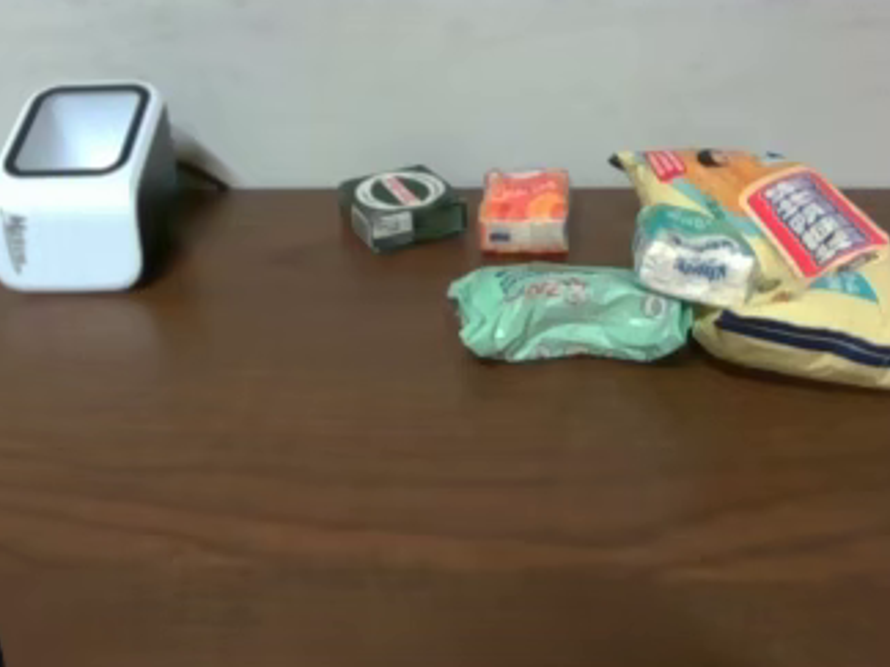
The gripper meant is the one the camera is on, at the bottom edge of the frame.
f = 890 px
(1) What's the approach-axis offset to the orange box at (526, 207) from the fingertips, in mm?
Solution: Approx. 413mm
(2) The small dark green box at (402, 207) closer than 300mm to the fingertips?
Solution: No
(3) Determine whether the gripper is lined up with the orange box at (526, 207) to a tolerance of 40mm.
Solution: No
(4) how far is the hand from the teal packet at (542, 311) at the finger tips
[mm]
Solution: Approx. 325mm
(5) Would you say the white barcode scanner is less than 300mm from the gripper's fingertips?
Solution: No
(6) Straight-line distance, gripper fingertips to the yellow snack bag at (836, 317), in mm?
Solution: Approx. 330mm
